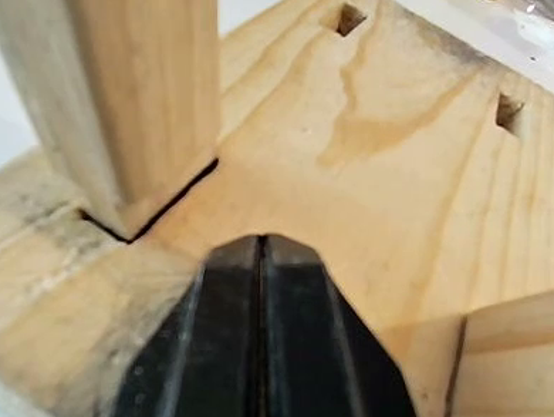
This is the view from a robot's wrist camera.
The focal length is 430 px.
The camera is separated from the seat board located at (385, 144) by 15 centimeters.
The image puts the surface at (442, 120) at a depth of 17 centimeters.
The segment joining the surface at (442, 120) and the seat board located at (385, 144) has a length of 3 centimeters.
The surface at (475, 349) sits 10 centimeters from the camera.
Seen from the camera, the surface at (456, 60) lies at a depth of 20 centimeters.
